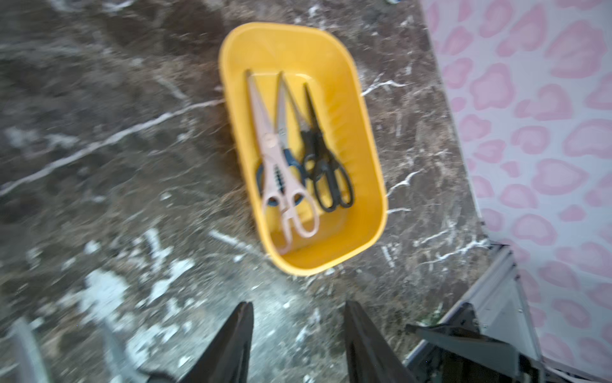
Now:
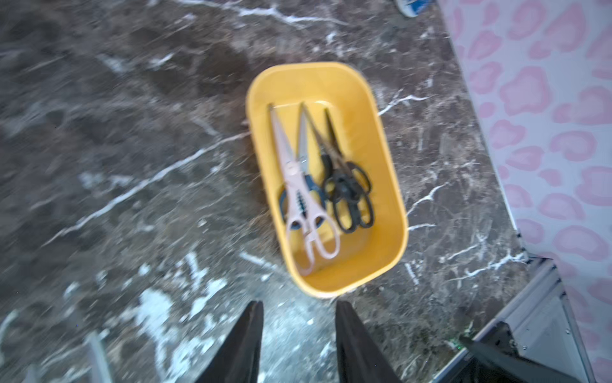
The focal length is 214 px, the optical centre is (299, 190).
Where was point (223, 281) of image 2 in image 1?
[189, 262]
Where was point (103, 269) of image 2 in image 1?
[37, 245]
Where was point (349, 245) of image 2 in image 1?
[328, 225]
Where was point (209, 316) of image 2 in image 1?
[173, 300]
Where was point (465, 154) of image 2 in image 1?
[438, 143]
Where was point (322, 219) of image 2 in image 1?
[301, 197]
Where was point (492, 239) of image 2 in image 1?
[461, 225]
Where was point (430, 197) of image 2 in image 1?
[406, 182]
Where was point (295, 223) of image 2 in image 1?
[271, 199]
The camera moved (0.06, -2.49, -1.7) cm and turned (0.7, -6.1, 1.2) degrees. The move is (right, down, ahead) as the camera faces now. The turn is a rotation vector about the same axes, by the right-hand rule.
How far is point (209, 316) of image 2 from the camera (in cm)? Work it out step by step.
In image 1: (173, 300)
Lens distortion: small, but non-square pixels can throw off triangulation
Depth ≈ 24.4 cm
